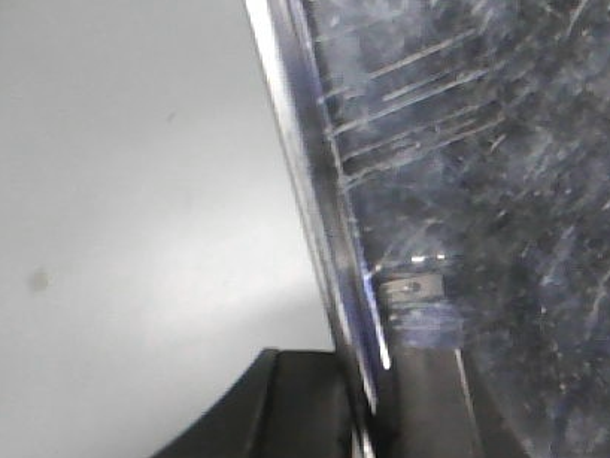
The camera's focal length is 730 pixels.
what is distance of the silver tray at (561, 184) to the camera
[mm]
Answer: 169 mm.
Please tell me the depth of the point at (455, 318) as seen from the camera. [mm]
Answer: 166 mm.
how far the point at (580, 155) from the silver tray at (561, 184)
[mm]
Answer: 8 mm.
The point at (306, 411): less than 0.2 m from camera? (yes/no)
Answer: Yes.
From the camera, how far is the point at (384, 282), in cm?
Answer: 16.1 cm.
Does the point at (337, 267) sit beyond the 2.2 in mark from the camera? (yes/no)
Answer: Yes.
